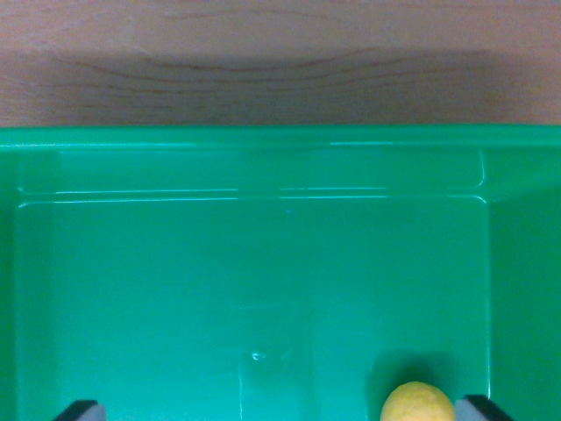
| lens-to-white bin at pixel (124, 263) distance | Not visible |
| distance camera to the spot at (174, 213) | 38.7cm |
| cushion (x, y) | Can't see any cushion |
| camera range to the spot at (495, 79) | 40.7cm |
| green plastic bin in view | True |
